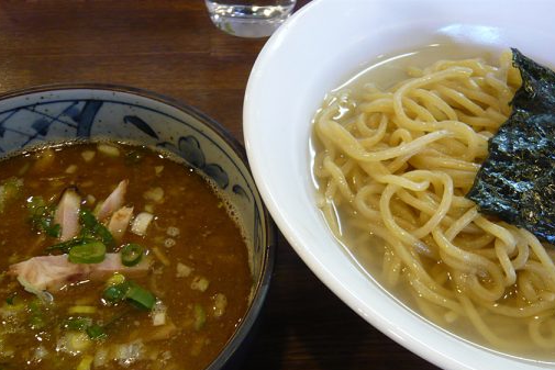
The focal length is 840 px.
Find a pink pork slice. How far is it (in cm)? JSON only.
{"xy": [67, 271], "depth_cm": 29.9}
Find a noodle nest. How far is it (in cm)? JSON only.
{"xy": [442, 228], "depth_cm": 32.7}
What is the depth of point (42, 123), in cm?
33.3
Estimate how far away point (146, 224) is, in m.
0.319
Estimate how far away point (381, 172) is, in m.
0.339
